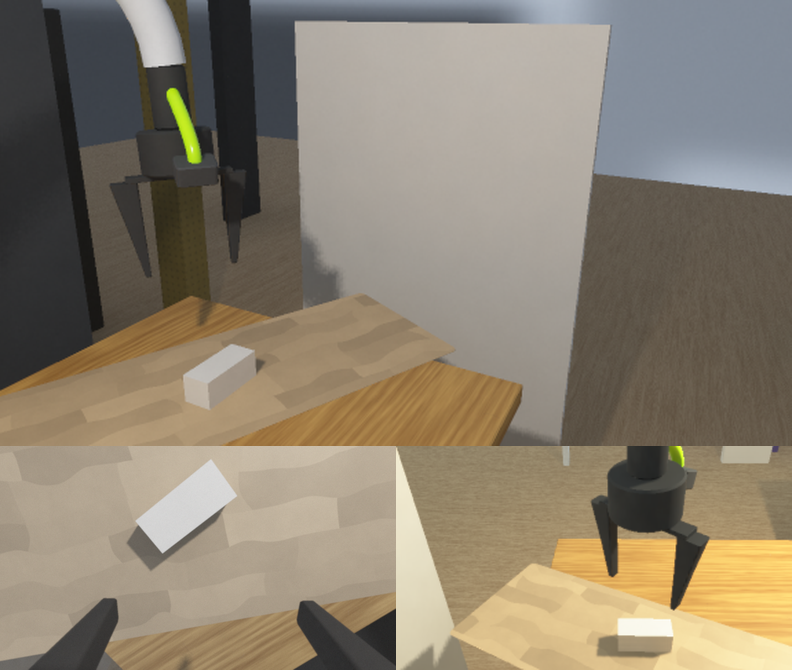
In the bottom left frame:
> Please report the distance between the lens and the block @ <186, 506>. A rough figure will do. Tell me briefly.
The block @ <186, 506> is at a depth of 0.22 meters.
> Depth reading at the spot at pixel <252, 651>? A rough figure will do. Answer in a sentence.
The spot at pixel <252, 651> appears at a camera distance of 0.30 meters.
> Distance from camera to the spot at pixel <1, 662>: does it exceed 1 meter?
nope
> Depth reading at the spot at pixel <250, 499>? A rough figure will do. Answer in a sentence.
Measured from the camera, the spot at pixel <250, 499> is 0.26 meters away.
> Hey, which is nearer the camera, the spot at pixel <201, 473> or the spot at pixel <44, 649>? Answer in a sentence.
In the comparison between the spot at pixel <201, 473> and the spot at pixel <44, 649>, the closer to the camera is the spot at pixel <201, 473>.
